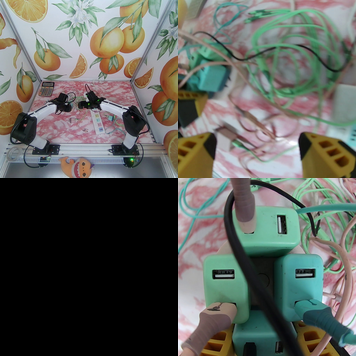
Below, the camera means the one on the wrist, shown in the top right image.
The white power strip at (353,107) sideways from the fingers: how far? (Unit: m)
right 0.111 meters
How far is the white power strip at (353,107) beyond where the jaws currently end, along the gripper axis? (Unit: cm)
approx. 1.6 centimeters
